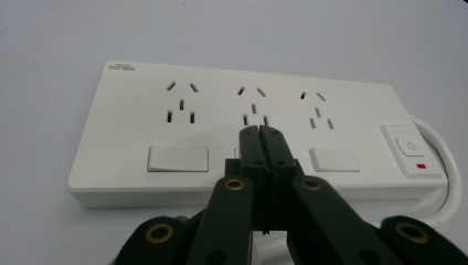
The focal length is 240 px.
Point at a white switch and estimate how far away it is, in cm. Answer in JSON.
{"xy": [169, 158], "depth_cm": 11.8}
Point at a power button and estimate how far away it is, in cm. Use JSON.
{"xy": [410, 146], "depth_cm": 15.2}
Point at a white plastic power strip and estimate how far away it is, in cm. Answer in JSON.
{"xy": [171, 112], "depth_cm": 13.6}
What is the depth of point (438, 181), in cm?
14.4
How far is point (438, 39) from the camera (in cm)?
31.0
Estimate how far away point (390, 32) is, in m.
0.295
